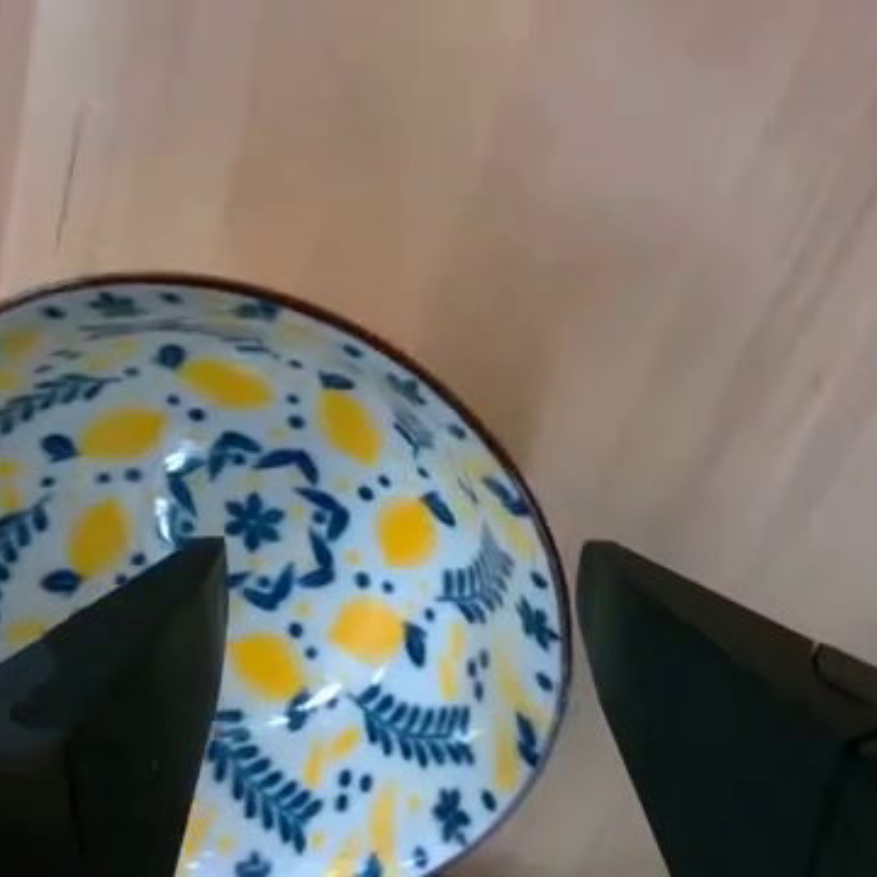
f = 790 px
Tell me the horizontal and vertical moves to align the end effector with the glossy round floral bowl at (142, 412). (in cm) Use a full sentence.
The lateral and vertical move bringing the gripper in line with the glossy round floral bowl is 5.1 cm left and 0.8 cm up.
